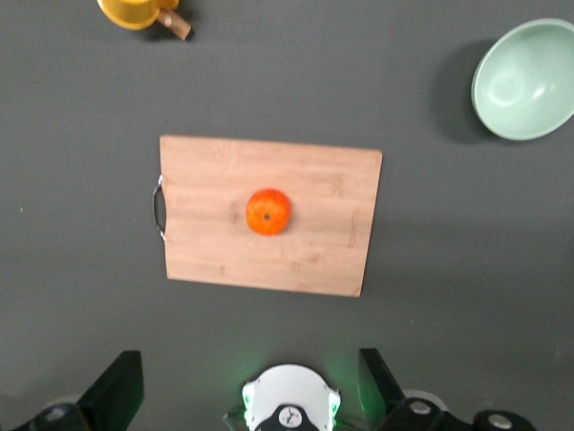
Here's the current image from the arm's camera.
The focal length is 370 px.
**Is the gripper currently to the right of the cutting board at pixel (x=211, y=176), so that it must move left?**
Yep

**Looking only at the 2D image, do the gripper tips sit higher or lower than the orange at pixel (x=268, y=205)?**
Lower

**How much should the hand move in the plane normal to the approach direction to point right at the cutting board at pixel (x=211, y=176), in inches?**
3.4 in to the left; 4.5 in up

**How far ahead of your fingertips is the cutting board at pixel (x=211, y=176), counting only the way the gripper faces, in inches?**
Approximately 16.3 in

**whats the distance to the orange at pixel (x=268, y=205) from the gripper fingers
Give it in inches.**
Approximately 14.6 in

